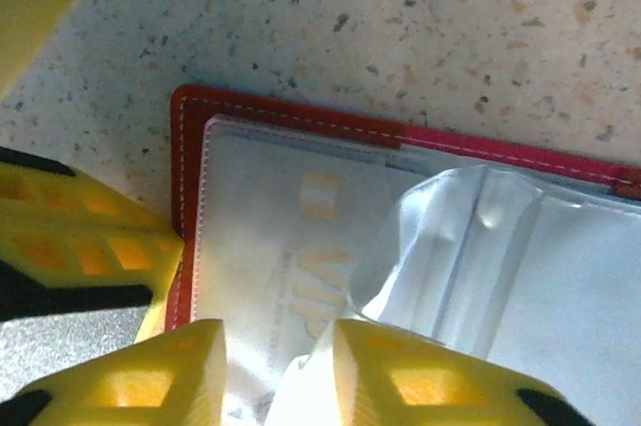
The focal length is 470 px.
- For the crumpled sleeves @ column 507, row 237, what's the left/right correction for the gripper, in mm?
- right: 49 millimeters
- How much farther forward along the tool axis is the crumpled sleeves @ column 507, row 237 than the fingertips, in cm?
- approx. 1.4 centimeters
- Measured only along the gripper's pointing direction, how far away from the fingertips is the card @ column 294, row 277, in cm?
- approx. 2.7 centimeters
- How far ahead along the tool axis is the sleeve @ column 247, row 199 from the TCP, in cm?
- approx. 3.6 centimeters
